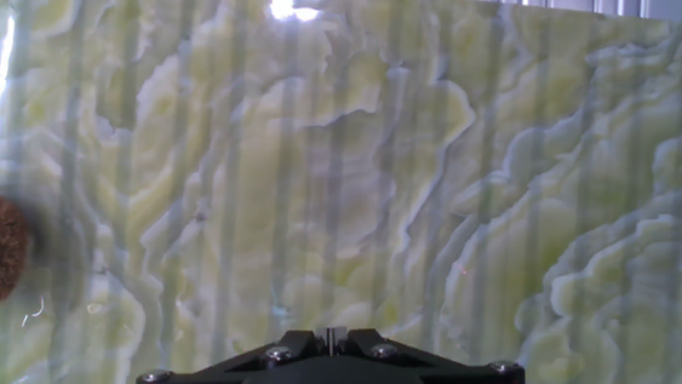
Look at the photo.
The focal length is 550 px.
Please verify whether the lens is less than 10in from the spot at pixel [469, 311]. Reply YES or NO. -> NO.
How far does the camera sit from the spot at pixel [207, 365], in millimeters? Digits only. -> 421
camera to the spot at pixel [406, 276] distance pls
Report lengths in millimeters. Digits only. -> 431
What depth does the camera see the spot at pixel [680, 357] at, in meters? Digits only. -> 0.446
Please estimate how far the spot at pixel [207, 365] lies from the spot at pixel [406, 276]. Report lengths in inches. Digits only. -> 6.6
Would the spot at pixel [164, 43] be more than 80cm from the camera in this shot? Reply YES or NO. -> NO.
